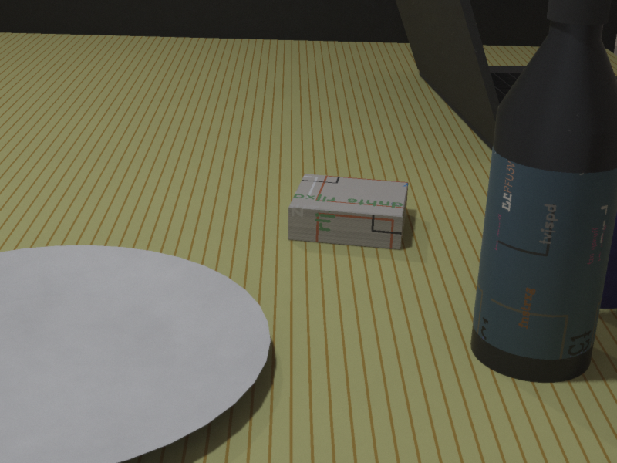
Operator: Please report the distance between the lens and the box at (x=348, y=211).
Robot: about 26.1 in
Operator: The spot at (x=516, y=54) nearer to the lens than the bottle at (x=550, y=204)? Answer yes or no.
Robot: no
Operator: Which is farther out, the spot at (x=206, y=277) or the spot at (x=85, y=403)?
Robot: the spot at (x=206, y=277)
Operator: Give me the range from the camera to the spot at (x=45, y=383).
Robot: about 19.2 in
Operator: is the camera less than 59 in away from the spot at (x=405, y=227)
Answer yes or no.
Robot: yes
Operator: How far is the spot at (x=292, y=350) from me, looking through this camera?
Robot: about 21.0 in
